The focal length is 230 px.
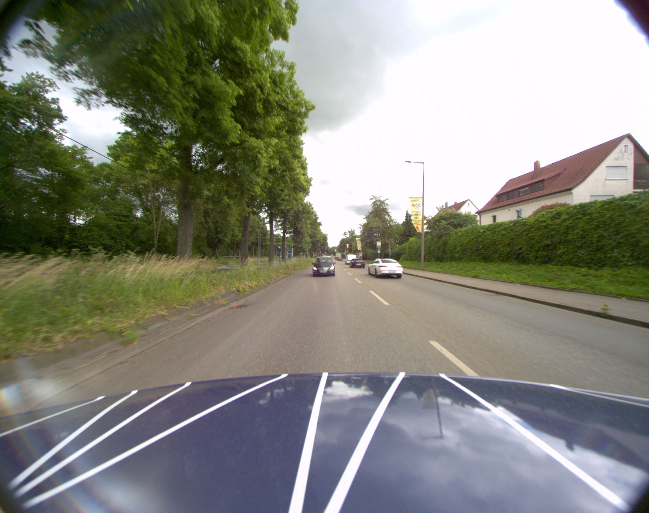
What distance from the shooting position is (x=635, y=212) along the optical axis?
8558 mm

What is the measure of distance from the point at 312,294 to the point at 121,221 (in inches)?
924

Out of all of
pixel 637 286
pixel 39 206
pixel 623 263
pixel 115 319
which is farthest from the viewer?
pixel 39 206

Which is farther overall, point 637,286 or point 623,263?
point 623,263

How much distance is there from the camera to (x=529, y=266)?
13220 millimetres

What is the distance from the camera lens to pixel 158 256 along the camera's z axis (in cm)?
2727

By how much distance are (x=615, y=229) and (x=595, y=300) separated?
4.04m

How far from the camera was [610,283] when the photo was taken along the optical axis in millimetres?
8381

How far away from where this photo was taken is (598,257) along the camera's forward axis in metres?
9.77

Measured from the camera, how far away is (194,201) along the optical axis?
9163 mm

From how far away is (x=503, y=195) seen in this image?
3026 cm

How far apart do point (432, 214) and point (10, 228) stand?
38.7 meters

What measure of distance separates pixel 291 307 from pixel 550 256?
14.0 m

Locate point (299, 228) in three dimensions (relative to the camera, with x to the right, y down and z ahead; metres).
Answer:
(-3.20, -3.71, 27.79)

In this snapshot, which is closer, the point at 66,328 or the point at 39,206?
the point at 66,328

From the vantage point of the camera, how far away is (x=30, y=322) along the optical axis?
3.13 meters

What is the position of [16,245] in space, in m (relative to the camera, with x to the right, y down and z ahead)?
(-21.93, -0.96, 16.16)

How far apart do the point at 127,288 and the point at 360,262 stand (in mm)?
25875

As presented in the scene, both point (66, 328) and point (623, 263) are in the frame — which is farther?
point (623, 263)

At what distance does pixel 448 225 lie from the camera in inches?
993

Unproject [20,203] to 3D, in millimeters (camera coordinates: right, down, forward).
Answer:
(-19938, -3618, 14904)

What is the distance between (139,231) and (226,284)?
25871mm

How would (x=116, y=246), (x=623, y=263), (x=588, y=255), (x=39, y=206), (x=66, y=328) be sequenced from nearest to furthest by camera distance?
(x=66, y=328) → (x=623, y=263) → (x=588, y=255) → (x=39, y=206) → (x=116, y=246)
